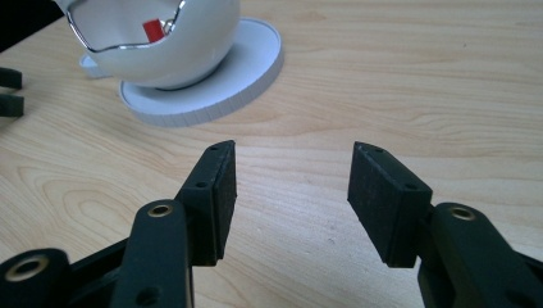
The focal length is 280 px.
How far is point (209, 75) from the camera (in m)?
0.26
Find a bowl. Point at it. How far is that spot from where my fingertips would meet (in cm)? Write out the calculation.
Where the fingertips would meet: pixel (293, 170), depth ≈ 11.2 cm
Bowl: pixel (167, 60), depth ≈ 20.5 cm
Ahead = object depth − fingertip depth = 20.5 − 11.2 = 9.3 cm
Right of the fingertips ≈ -8.5 cm
Down from the fingertips ≈ -7.5 cm
Distance = √(ahead² + right² + down²) = √(9.3² + (-8.5)² + (-7.5)²) = 14.7 cm
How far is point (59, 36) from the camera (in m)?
0.45
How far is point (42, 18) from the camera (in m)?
0.59
